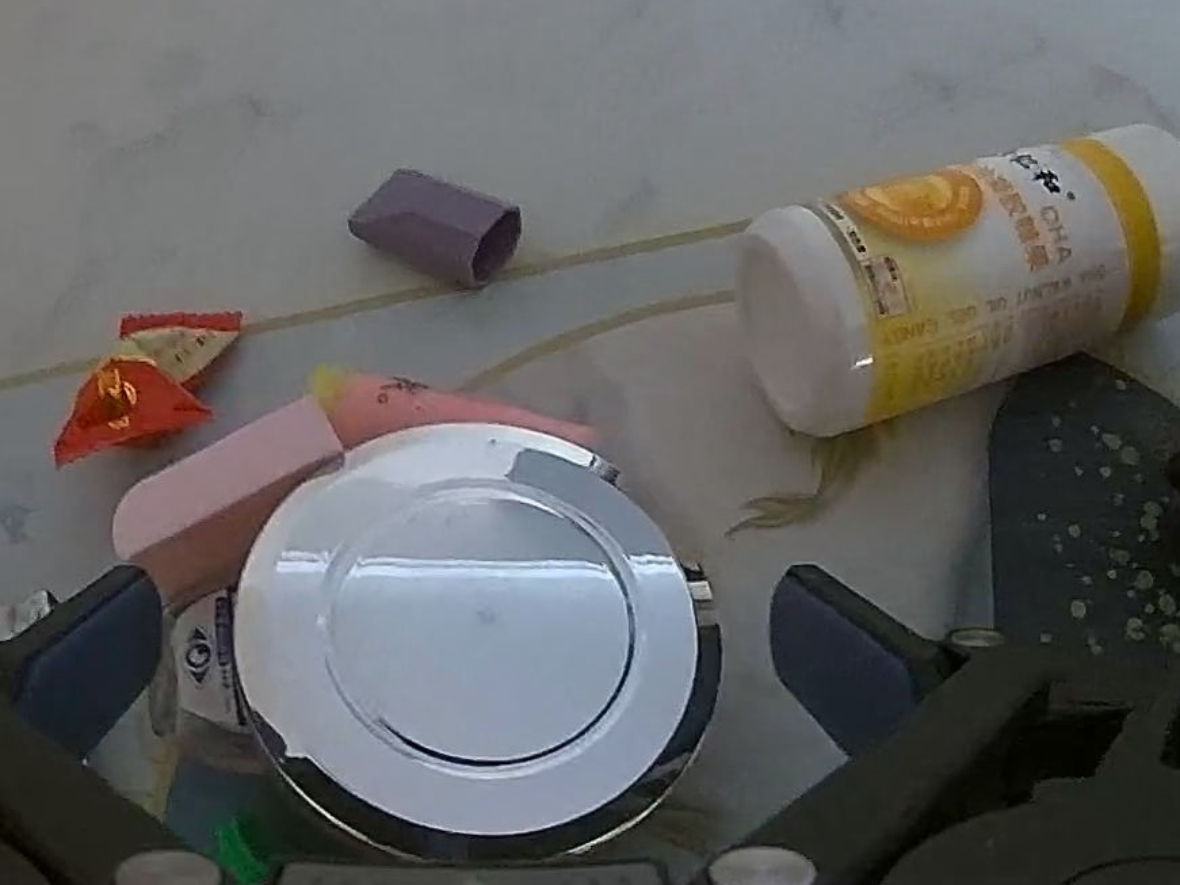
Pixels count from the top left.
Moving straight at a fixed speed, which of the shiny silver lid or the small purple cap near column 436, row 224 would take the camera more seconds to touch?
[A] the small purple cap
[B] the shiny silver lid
[A]

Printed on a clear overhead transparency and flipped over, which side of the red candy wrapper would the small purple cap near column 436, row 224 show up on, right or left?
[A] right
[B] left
[B]

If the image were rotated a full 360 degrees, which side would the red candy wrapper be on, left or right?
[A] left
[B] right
[A]

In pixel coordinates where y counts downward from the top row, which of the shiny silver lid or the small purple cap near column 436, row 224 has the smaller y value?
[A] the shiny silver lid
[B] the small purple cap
[B]

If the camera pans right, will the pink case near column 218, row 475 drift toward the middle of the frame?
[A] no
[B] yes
[A]

